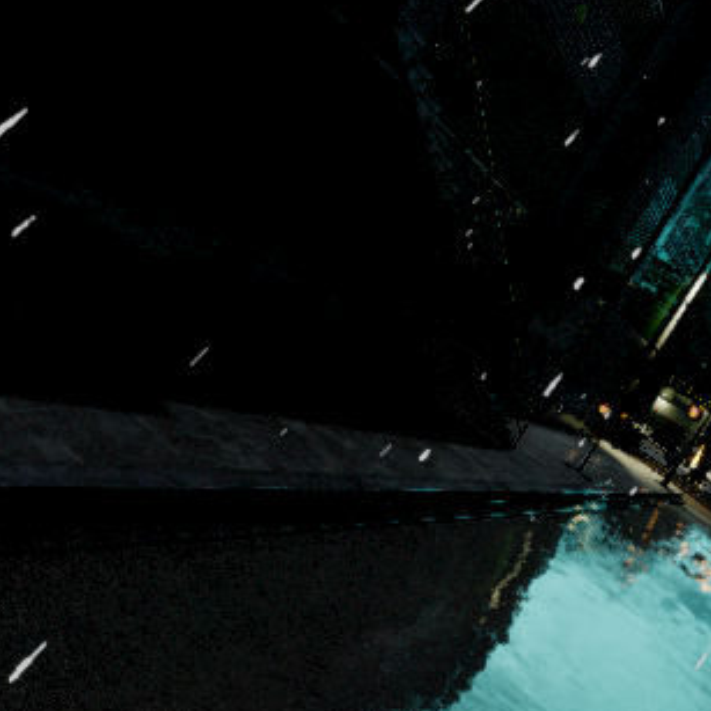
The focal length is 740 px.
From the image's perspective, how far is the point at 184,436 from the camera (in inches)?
310

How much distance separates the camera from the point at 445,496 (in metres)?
11.1

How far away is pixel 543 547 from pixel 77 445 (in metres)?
8.02

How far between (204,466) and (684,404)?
6291 centimetres

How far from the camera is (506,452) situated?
16757 mm

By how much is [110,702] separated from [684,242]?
27.6 metres

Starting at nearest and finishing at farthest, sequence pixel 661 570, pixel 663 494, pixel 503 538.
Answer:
pixel 503 538, pixel 661 570, pixel 663 494

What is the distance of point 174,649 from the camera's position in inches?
203

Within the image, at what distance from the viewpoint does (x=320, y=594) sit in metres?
6.80

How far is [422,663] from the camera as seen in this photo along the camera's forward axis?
650 centimetres

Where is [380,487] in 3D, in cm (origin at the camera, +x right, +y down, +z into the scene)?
(40, 169, 951)

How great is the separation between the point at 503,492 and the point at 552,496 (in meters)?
3.08

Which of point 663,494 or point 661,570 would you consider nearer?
point 661,570

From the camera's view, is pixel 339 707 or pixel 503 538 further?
pixel 503 538

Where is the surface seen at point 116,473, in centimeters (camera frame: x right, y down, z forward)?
(-180, 95, 639)

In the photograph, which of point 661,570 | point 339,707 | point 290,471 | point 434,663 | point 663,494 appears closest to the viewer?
point 339,707

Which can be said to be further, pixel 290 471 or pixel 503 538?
pixel 503 538

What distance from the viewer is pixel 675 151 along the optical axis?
1817 cm

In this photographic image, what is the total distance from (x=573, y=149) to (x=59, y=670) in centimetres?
1617

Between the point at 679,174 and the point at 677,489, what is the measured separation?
1553cm

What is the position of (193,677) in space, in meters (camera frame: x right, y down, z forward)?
(-0.97, 2.06, 4.97)

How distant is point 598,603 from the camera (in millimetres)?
10740

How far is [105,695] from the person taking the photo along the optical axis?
4499 mm
